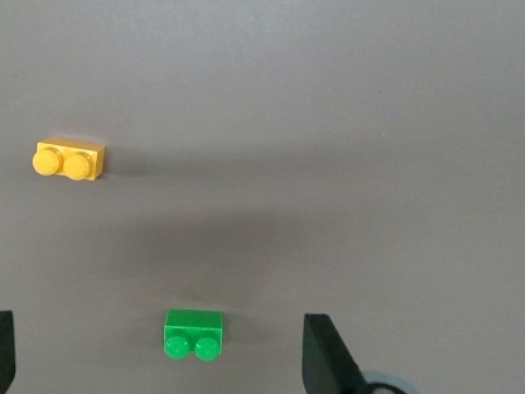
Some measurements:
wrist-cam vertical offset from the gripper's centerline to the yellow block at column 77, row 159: up 0.014 m
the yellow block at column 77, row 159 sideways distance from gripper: left 0.104 m
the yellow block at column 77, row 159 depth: 0.485 m
